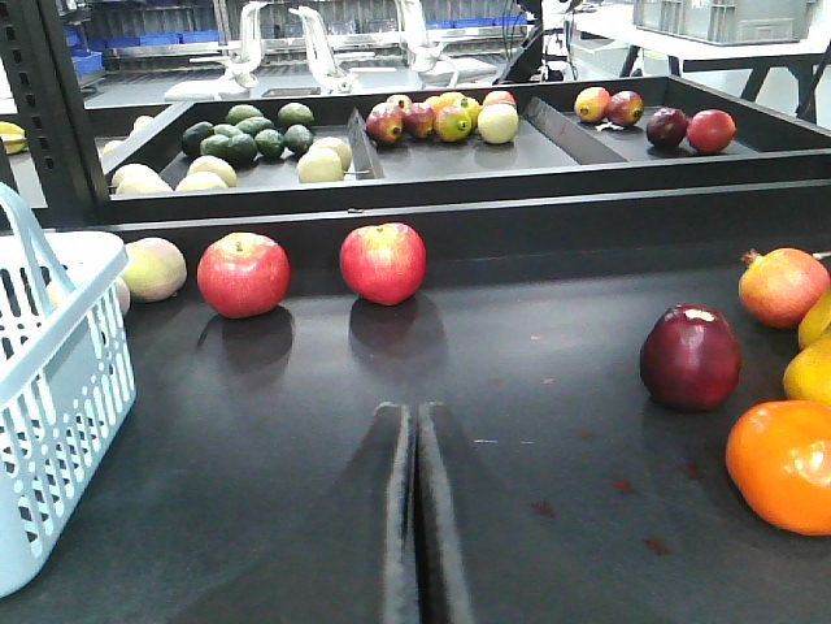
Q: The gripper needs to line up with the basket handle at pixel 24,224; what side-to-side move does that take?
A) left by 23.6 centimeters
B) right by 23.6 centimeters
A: A
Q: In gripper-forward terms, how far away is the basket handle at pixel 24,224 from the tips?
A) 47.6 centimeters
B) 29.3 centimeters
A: B
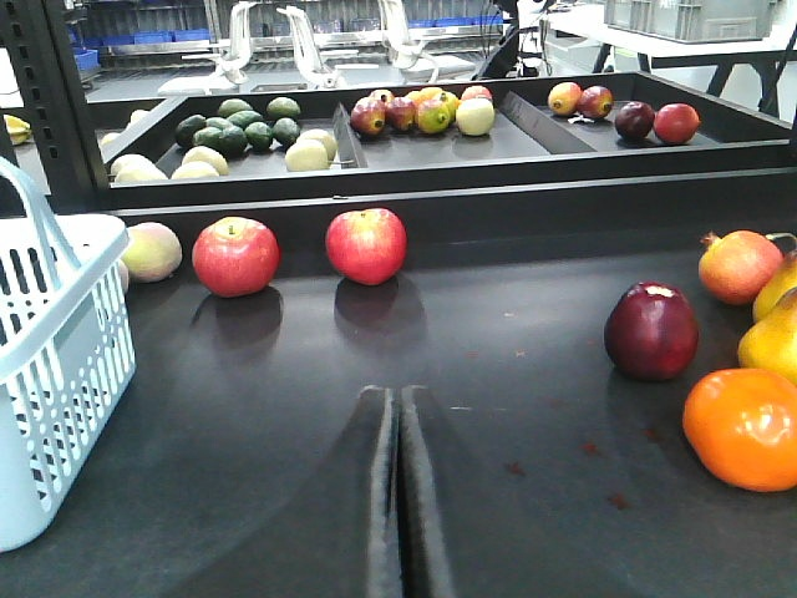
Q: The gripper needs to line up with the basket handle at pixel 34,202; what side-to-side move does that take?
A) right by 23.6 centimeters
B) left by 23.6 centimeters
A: B
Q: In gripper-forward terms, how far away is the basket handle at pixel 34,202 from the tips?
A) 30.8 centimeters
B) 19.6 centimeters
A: A
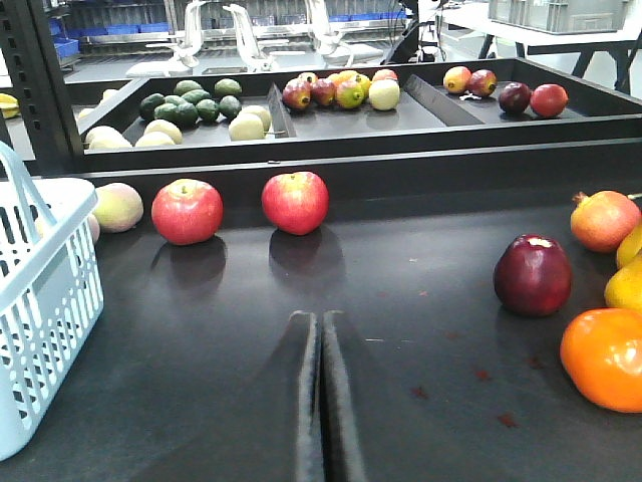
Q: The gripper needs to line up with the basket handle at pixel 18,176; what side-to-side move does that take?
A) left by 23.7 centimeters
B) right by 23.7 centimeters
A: A
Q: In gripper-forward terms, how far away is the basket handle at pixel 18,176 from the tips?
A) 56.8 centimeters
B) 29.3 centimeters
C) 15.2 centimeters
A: B
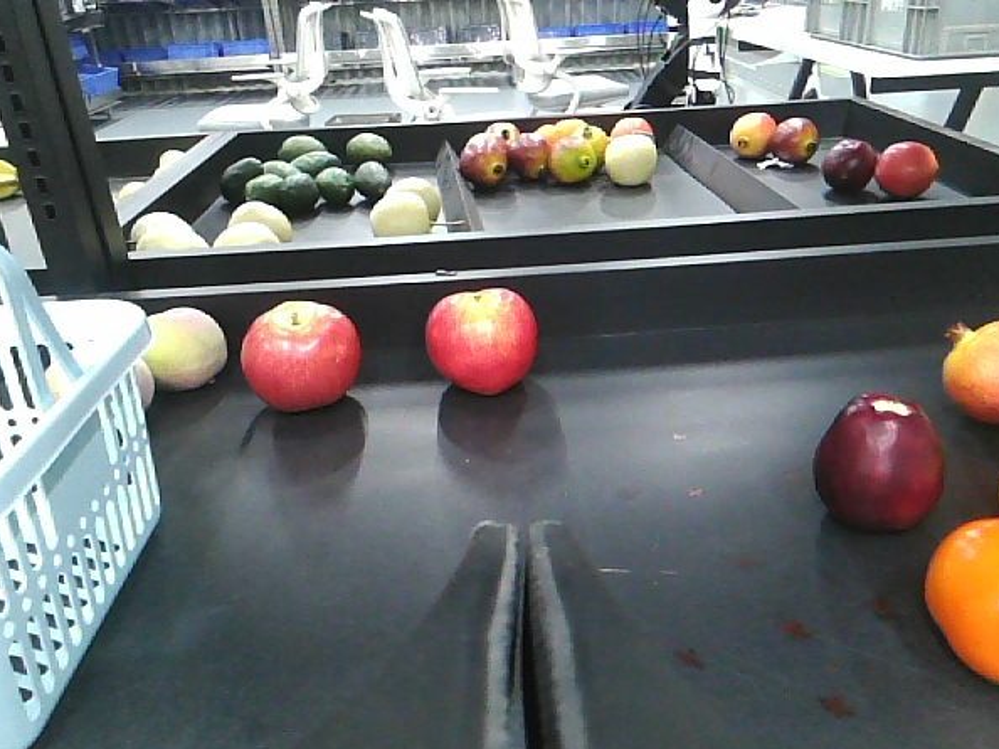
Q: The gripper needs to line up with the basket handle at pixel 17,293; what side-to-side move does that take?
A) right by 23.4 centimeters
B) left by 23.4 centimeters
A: B
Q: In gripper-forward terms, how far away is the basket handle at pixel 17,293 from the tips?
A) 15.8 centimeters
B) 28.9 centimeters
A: B
